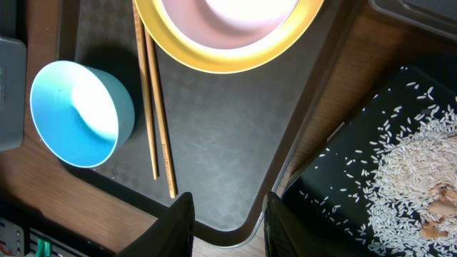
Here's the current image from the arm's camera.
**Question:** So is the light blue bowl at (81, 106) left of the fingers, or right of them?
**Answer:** Left.

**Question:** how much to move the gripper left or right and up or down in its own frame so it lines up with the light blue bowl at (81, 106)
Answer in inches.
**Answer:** Left: 7.6 in, down: 1.1 in.

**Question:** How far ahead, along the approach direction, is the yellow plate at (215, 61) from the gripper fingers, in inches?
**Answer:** ~6.6 in.

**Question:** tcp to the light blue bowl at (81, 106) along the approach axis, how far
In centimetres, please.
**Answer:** ~21.4 cm.

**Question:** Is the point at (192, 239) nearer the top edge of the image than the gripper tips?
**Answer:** No.

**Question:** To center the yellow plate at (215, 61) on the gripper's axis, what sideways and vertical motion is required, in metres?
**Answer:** Left: 0.012 m, up: 0.035 m.

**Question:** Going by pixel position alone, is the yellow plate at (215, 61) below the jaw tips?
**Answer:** No.

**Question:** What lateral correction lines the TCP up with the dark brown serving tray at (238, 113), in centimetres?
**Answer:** Right: 1.2 cm.

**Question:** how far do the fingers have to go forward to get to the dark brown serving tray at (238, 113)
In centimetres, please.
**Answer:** ~16.3 cm.

